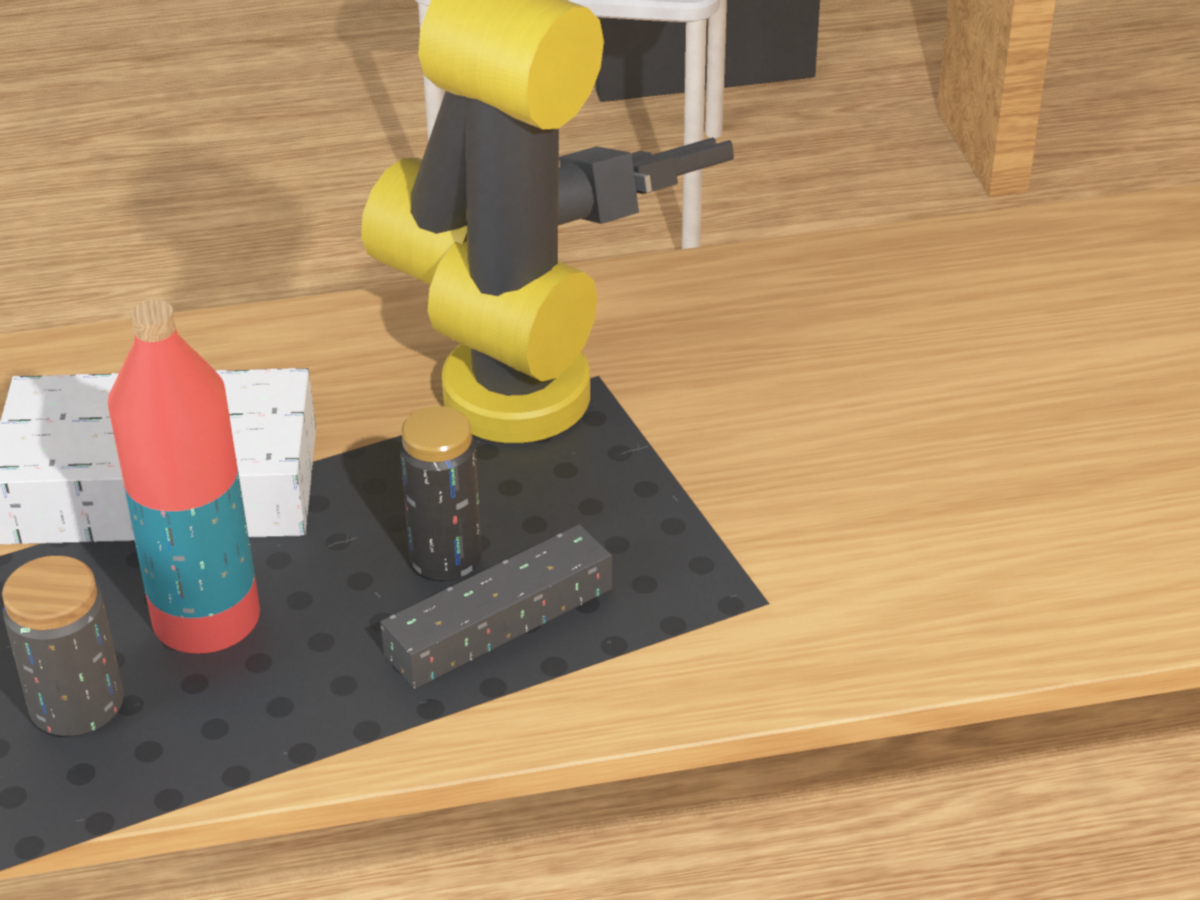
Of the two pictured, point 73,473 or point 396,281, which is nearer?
point 73,473

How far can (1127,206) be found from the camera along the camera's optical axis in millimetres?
2226

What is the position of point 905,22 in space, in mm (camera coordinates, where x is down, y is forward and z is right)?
(-759, 3876, 542)

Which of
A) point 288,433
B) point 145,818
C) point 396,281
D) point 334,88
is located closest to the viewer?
point 145,818

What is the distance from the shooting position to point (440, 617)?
173.2cm

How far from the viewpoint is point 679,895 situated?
7.973 feet

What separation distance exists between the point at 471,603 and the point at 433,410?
158 millimetres

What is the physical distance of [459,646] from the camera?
173.2cm

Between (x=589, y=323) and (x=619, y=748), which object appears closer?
(x=619, y=748)

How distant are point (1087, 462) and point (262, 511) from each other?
72.1cm

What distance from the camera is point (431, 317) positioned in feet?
6.329

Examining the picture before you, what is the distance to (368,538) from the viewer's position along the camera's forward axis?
1860 millimetres

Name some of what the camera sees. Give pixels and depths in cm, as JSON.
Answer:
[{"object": "bottle", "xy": [183, 488], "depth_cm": 164.6}, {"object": "jar", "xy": [441, 493], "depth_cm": 175.0}]

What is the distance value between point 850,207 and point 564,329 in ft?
5.297

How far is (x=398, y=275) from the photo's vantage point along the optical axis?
3.317 m

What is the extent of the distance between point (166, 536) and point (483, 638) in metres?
0.263

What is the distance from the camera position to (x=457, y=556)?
70.81 inches

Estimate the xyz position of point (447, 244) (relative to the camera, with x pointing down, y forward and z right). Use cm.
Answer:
(-18.1, 192.2, -13.4)
